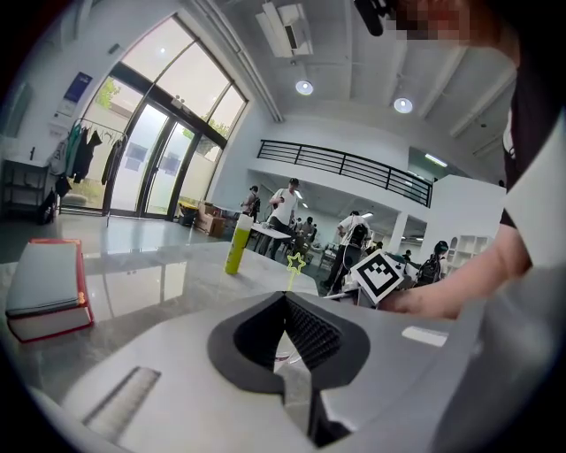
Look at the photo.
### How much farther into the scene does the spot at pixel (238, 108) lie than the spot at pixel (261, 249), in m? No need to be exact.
0.9 m

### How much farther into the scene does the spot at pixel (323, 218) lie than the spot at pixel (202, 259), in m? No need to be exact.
6.8 m

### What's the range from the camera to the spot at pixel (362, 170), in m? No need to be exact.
3.7 m

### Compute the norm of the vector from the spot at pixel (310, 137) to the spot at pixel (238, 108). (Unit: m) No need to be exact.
2.7 m

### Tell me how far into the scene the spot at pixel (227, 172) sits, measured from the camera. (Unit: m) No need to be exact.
3.9 m

